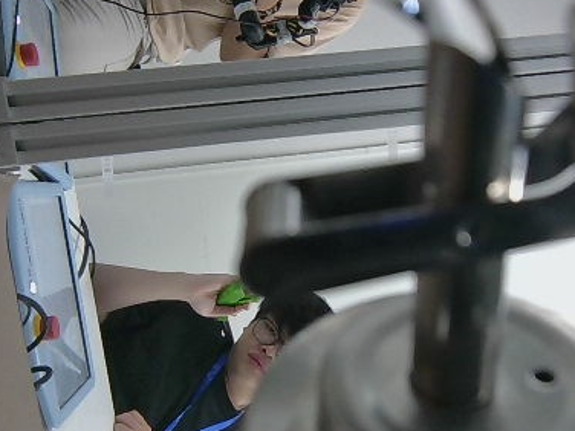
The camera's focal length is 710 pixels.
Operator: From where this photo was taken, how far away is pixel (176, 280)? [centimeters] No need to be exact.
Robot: 134
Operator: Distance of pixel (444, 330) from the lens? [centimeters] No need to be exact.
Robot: 14
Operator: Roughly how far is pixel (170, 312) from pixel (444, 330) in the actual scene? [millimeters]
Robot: 1334
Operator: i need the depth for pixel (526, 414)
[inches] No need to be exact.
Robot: 6
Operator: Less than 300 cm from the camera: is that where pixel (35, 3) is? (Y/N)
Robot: Y
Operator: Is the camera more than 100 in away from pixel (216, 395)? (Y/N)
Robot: N
